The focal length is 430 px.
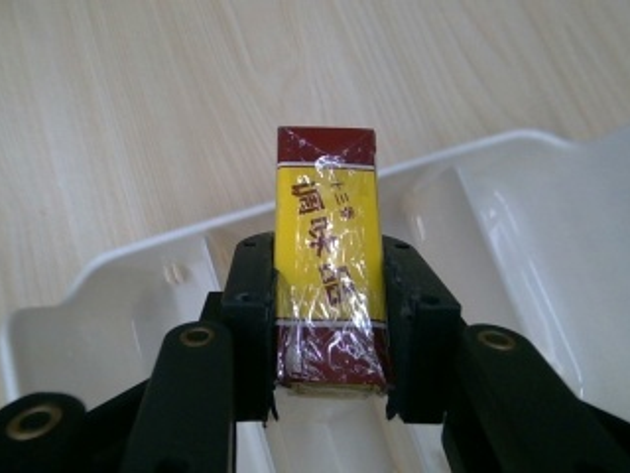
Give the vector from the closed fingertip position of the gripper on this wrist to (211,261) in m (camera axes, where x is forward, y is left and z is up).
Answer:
(0.090, 0.049, -0.005)

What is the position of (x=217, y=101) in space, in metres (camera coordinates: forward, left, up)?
(0.239, 0.056, 0.077)

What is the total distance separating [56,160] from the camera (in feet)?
0.726

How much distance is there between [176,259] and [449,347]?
5.79 inches

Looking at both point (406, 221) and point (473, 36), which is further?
point (473, 36)

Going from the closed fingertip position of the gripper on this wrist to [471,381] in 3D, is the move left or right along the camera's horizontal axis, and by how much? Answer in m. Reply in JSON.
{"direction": "right", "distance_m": 0.025}

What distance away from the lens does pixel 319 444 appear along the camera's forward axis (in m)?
0.206

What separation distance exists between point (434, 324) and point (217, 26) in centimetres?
23.5

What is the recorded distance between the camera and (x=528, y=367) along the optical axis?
0.067 metres

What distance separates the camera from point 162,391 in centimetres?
5.8

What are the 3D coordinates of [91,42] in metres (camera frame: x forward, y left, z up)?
(0.238, 0.130, 0.113)

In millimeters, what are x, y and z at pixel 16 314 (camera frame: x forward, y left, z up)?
(123, 92, -24)

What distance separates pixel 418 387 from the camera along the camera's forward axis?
0.081 meters

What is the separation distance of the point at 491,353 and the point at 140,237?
191 millimetres

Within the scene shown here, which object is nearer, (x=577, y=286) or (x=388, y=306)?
(x=388, y=306)

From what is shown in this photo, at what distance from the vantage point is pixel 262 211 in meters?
0.176

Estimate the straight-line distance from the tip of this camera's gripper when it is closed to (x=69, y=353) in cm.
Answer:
10.6

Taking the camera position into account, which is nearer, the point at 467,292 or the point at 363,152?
the point at 363,152

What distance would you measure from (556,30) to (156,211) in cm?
26.4

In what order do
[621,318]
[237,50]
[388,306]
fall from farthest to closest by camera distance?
1. [237,50]
2. [621,318]
3. [388,306]

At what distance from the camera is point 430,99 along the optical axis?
0.254 m

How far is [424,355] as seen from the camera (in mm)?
79

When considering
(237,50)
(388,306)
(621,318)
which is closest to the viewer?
(388,306)

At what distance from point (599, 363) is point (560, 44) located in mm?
187

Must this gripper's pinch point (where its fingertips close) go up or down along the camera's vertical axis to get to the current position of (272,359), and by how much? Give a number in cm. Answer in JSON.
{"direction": "down", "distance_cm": 1.7}

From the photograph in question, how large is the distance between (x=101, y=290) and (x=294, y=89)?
5.93 inches

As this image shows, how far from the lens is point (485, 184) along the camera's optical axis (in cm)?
23.8
